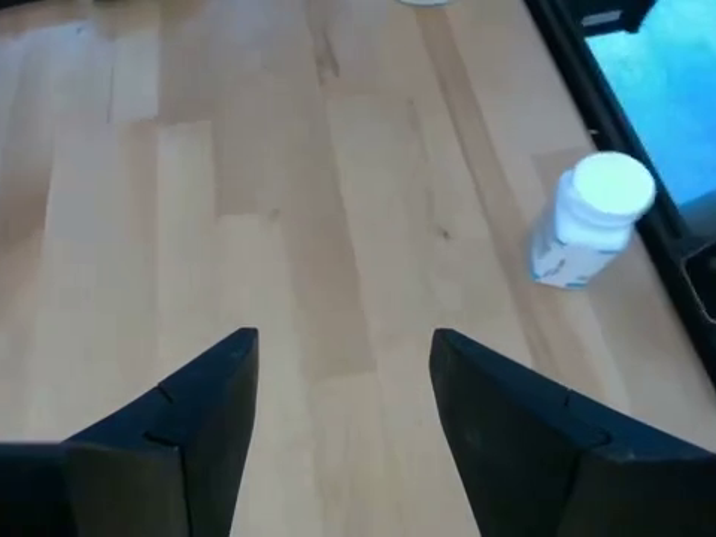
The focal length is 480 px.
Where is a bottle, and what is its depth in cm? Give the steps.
Location: (583, 228)
Endpoints: (550, 284), (626, 156)
Size in pixels = √((626 - 550)² + (284 - 156)²) = 149 px
Actual size ≈ 8.6 cm
Distance from the camera = focal length · actual size / size in pixels = 480 · 8.6 / 149 = 27.7 cm
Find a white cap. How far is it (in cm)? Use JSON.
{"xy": [610, 196], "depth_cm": 24.7}
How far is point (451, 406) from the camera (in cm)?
9.2
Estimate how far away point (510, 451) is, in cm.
7.1
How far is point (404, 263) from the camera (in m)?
0.33
